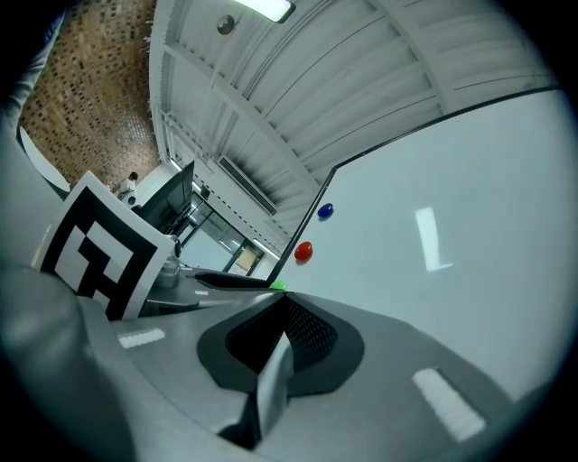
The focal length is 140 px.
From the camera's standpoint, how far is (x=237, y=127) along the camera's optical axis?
1.65 metres

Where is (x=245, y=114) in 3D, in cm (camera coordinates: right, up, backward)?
(-46.9, 129.9, -127.1)

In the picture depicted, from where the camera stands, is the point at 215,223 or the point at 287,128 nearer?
the point at 287,128

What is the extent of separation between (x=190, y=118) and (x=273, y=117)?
6.011ft

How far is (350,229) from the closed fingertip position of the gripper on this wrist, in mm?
108

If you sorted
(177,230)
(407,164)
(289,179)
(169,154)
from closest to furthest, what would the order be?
(407,164) → (177,230) → (289,179) → (169,154)

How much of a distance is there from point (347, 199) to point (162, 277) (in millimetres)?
238

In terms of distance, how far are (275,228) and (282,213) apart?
50.3 cm

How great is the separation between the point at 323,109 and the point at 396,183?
143.5cm

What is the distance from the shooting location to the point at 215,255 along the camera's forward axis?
142.00 inches

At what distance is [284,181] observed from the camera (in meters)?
2.12

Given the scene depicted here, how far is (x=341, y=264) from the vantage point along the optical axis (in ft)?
0.42

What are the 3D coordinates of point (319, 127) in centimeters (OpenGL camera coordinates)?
(34.6, 104.4, -122.7)

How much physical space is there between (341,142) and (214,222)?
363.7cm

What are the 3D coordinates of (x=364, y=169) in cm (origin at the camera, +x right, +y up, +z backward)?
(14.7, 11.0, -22.6)

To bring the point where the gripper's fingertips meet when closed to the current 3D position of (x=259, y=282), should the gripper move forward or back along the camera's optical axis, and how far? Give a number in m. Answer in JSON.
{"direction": "forward", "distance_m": 0.055}

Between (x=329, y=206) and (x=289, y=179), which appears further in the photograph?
(x=289, y=179)

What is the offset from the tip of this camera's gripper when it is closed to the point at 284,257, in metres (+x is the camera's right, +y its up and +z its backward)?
(0.004, 0.005, -0.109)

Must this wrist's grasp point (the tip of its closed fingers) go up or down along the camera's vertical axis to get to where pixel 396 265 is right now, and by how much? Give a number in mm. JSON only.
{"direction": "up", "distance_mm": 23}

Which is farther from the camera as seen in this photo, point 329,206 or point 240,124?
point 240,124

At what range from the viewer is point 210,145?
7.191 feet

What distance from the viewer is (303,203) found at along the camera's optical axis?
229.6cm

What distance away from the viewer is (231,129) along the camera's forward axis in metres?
1.71

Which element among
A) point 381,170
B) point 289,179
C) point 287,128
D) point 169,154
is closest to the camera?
point 381,170

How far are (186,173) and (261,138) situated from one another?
1116 millimetres

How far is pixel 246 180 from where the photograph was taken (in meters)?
2.21

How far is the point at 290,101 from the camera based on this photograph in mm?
1117
